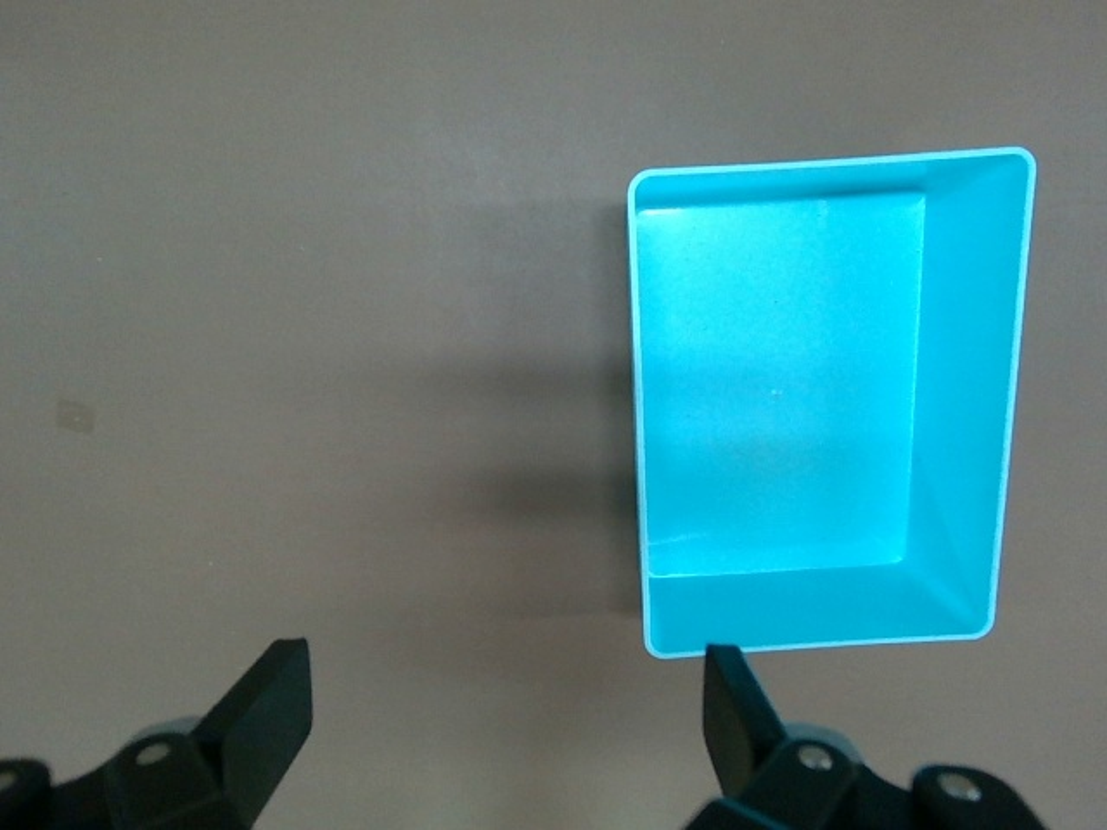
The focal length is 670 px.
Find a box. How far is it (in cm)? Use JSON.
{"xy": [969, 415], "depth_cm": 45.8}
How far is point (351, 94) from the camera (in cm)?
47.3
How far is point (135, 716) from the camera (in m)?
0.576
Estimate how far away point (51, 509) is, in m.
0.536
